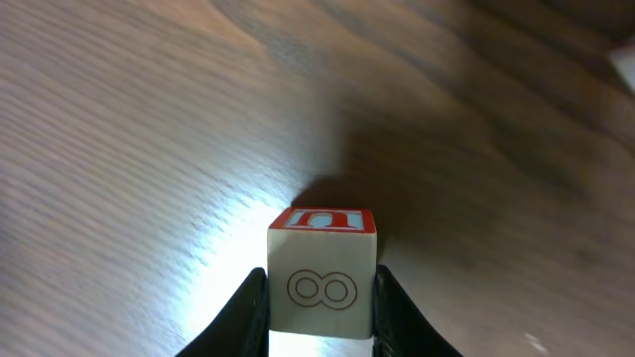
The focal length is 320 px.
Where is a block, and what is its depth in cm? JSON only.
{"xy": [320, 238], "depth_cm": 8.7}
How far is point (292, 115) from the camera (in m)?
0.113
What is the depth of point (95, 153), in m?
0.124
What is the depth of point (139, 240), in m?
0.127
